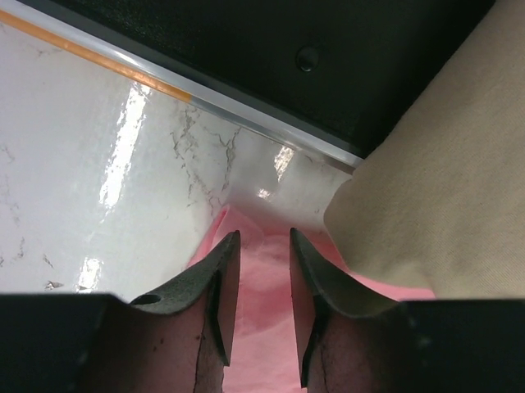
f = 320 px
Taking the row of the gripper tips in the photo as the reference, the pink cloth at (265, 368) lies below it.
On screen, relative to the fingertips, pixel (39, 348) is lower.
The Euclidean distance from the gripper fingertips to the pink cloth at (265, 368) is 14.2 centimetres.
